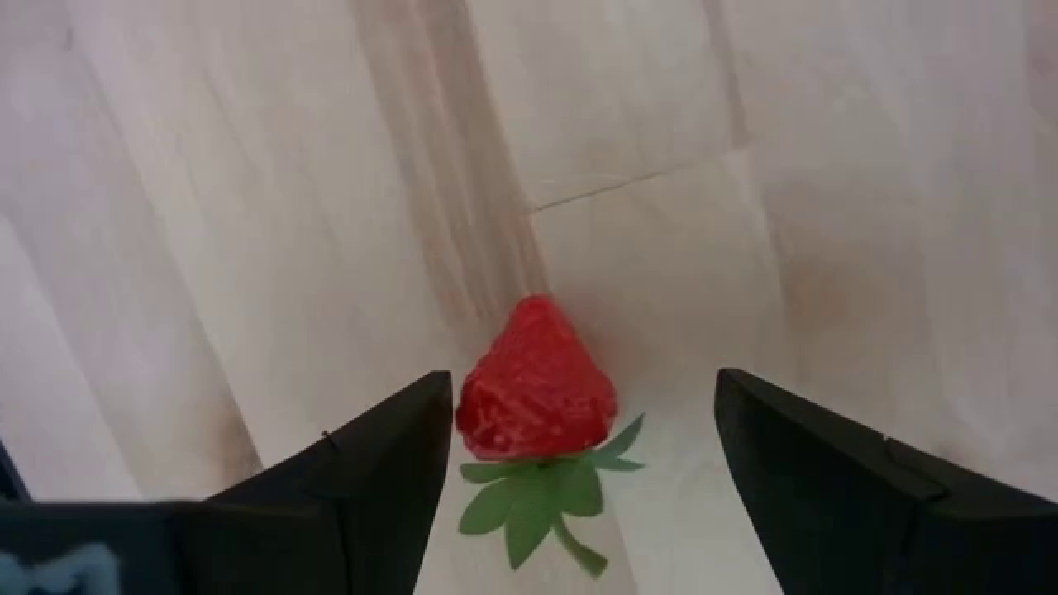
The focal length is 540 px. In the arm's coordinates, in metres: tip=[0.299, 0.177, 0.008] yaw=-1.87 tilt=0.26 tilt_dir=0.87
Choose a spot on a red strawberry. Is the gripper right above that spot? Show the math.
Red strawberry: at (536, 400)
Spot straight below the gripper: (583, 391)
Gap right in the picture ~ -0.007 m
Gap up in the picture ~ 0.002 m
Picture right, in the arm's axes = (cos(yaw), sin(yaw)) = (cos(-1.87), sin(-1.87)) = (-0.295, -0.956)
Picture up, in the arm's axes = (-sin(yaw), cos(yaw)) = (0.956, -0.295)
Move = gap right * picture right + gap up * picture up = -0.007 * (-0.295, -0.956) + 0.002 * (0.956, -0.295) = (0.004, 0.006) m
New position = tip + move = (0.299, 0.177) + (0.004, 0.006) = (0.303, 0.183) m
Distance to move = sqrt(0.004**2 + 0.006**2) = 0.007 m
Lined up (within 0.02 m)? 0.007 < 0.02, so yes
